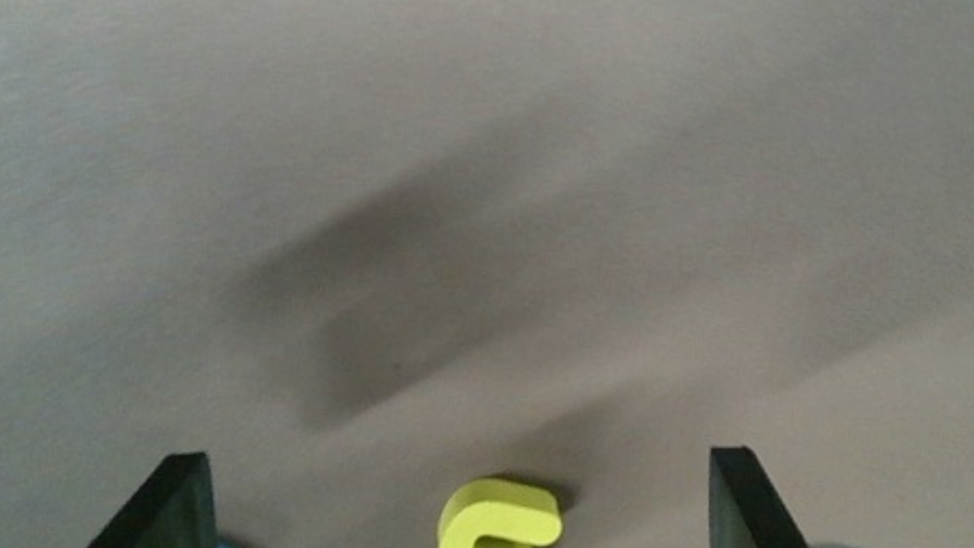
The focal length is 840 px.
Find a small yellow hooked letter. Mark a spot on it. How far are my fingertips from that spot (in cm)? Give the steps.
Where the fingertips would meet: at (462, 462), depth ≈ 16.4 cm
Small yellow hooked letter: at (501, 536), depth ≈ 18.0 cm
Ahead = object depth - fingertip depth = 18.0 - 16.4 = 1.6 cm
Right of the fingertips ≈ 0.7 cm
Down from the fingertips ≈ 2.2 cm
Total distance = √(ahead² + right² + down²) = √(1.6² + 0.7² + 2.2²) = 2.8 cm
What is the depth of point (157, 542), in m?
0.126
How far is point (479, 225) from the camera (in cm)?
16.7
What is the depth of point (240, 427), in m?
0.176
